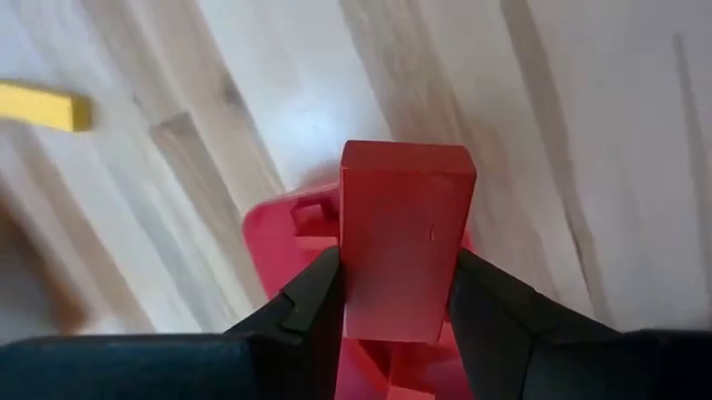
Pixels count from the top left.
If the yellow block at (58, 110) were moved to exactly where the small red rectangular block at (406, 179) is, would it look smaller in the photo?
no
A list of the two items meant to run from right to left was accidentally written left to right. Which item heads that mistaken list, the yellow block at (58, 110) or the small red rectangular block at (406, 179)?
the yellow block
To drag a cursor across this photo from the small red rectangular block at (406, 179) to the yellow block at (58, 110), which way would you move the mouse, left or right?
left
A graduated filter darkens the photo progressively toward its top edge. Which of the yellow block at (58, 110) or the small red rectangular block at (406, 179) gets darkened more?
the yellow block
